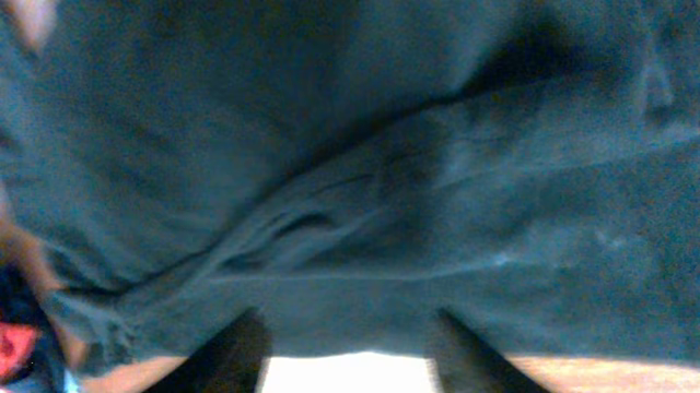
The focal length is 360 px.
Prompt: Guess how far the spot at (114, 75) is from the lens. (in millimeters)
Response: Approximately 232 millimeters

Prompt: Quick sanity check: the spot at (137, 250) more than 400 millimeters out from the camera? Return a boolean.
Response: False

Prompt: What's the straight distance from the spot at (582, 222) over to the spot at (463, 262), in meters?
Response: Approximately 0.045 meters

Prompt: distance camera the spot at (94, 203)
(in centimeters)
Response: Approximately 30.7 centimeters

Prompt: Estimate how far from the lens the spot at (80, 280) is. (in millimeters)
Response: Approximately 366 millimeters

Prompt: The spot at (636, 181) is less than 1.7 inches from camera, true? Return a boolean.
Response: False

